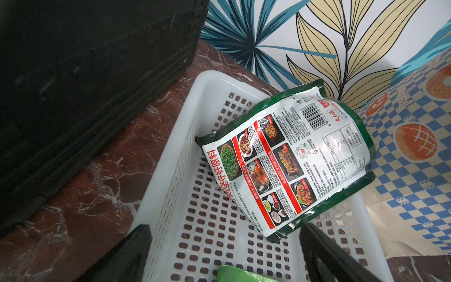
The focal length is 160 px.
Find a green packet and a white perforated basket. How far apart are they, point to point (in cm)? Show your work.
Green packet: pixel (290, 157), depth ≈ 21.5 cm
White perforated basket: pixel (205, 236), depth ≈ 20.5 cm
Difference across the image ≈ 14.9 cm
Depth difference = 21.5 − 20.5 = 1.0 cm
Total distance = √(difference across the image² + depth difference²) = √(14.9² + 1.0²) = 14.9 cm
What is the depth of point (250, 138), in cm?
24.1
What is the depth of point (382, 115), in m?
0.280
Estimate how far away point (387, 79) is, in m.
0.437
